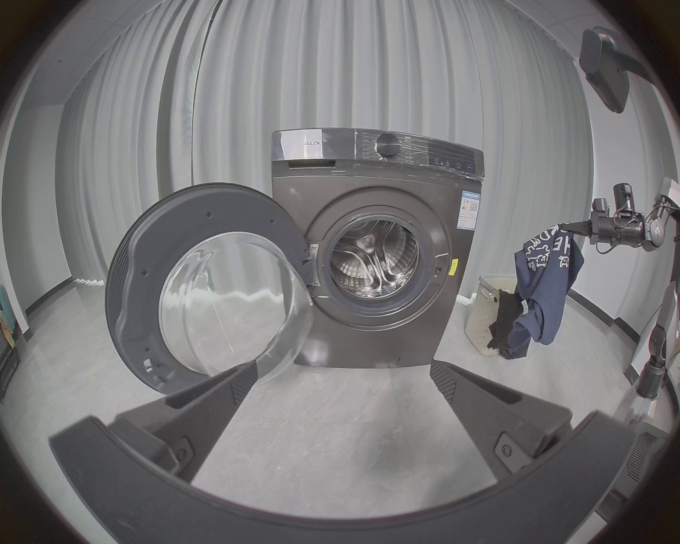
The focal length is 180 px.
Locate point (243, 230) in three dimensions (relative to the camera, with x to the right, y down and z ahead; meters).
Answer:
(-0.175, -0.076, 0.309)

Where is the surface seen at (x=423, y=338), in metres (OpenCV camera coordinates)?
(0.320, 0.251, 0.641)

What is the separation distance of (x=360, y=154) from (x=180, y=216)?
1.306ft

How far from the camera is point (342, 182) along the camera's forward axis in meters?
0.438

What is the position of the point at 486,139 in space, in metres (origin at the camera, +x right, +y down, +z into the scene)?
(0.934, -0.848, 0.806)

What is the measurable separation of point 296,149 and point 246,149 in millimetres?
714

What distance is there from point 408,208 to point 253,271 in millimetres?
416

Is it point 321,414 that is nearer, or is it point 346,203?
point 346,203

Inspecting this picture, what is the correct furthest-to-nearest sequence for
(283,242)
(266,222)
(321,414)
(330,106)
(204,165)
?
(204,165) > (330,106) > (321,414) > (283,242) > (266,222)

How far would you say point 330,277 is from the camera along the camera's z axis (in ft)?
1.828

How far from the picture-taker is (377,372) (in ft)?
2.346

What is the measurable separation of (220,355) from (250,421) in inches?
15.77

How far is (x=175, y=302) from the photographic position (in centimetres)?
21.5

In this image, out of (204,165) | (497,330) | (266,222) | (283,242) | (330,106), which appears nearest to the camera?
(266,222)

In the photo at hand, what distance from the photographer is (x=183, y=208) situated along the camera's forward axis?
0.209 meters

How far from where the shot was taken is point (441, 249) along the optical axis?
50.9 centimetres

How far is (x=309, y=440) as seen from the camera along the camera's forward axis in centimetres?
45.3

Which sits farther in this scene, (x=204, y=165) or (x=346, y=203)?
(x=204, y=165)

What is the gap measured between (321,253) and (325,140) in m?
0.305

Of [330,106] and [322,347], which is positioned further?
[330,106]

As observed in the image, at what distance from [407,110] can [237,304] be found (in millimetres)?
1157

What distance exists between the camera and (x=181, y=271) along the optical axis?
0.728 ft

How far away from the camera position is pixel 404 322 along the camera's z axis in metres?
0.610
